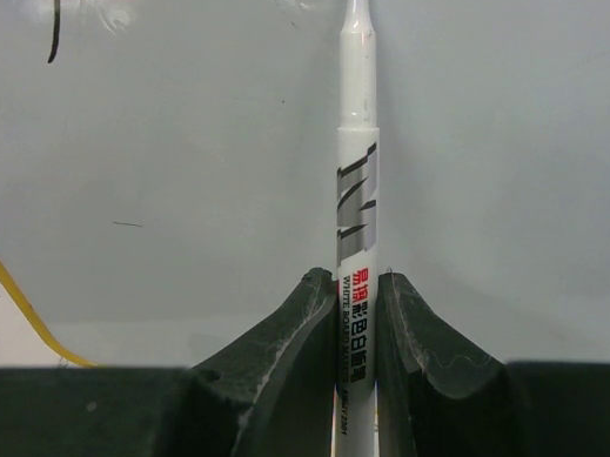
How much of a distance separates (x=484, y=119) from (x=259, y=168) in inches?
2.64

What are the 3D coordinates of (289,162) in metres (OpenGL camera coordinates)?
(-0.004, 0.019, -0.151)

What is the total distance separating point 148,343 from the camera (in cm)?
23.9

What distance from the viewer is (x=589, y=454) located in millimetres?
27

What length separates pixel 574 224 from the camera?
14.1 centimetres

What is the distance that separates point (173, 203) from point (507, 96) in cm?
11.0

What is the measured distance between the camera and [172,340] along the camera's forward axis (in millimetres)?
233

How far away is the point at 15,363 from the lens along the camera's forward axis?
12.15 inches

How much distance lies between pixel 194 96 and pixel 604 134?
109 mm

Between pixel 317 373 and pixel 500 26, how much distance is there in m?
0.085

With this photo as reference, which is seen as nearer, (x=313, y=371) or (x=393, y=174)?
(x=313, y=371)

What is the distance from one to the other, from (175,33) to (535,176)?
10.2 cm

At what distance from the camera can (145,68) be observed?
0.141 metres

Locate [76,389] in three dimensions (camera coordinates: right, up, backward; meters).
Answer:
(-0.014, -0.010, -0.033)

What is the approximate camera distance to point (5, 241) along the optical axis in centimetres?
20.9

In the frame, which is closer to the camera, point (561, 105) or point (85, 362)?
point (561, 105)

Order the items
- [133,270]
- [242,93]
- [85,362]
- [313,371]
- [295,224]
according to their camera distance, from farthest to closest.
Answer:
[85,362] → [133,270] → [295,224] → [242,93] → [313,371]

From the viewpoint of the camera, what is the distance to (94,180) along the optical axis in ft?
0.575

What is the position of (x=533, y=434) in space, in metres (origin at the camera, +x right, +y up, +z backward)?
(0.013, -0.012, -0.028)

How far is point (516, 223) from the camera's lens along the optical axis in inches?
5.74

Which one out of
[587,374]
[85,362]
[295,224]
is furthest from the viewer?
[85,362]

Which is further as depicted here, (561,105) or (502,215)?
(502,215)

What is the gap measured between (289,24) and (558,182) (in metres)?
0.083
